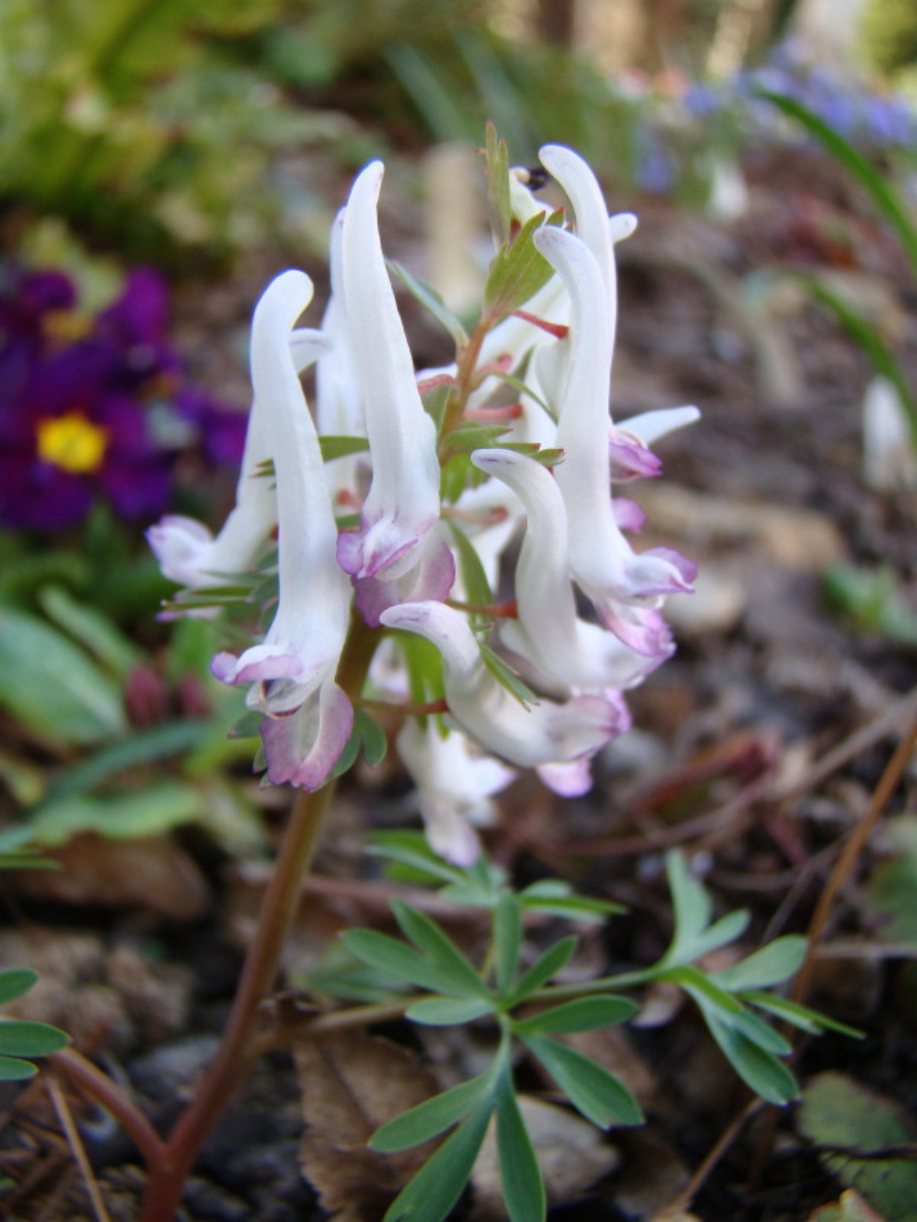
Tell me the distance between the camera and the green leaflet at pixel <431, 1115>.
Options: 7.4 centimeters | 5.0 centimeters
7.4 centimeters
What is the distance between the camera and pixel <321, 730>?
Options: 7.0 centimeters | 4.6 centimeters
7.0 centimeters
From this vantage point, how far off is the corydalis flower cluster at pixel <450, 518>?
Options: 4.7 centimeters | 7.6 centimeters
7.6 centimeters
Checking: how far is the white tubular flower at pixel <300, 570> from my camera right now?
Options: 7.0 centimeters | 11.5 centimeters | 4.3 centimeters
7.0 centimeters
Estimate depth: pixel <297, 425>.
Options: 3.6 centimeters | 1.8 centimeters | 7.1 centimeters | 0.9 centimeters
7.1 centimeters
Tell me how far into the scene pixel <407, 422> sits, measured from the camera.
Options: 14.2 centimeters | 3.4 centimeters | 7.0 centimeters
7.0 centimeters
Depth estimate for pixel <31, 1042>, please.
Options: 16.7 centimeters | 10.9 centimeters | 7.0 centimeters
7.0 centimeters
